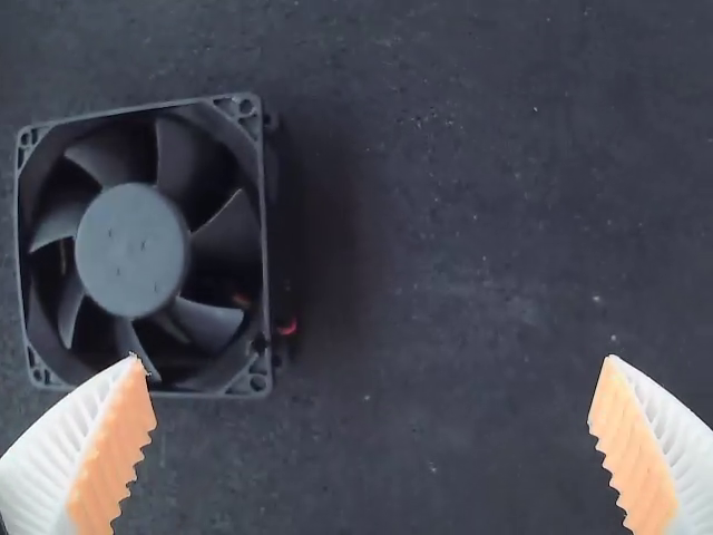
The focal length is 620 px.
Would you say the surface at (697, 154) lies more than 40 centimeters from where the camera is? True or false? False
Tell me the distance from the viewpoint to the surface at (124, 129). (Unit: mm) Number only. 176
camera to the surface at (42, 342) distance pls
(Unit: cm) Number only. 18.1
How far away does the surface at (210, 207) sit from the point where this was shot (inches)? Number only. 7.1
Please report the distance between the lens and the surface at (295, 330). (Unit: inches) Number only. 8.2
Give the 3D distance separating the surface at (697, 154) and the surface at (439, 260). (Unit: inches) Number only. 4.3
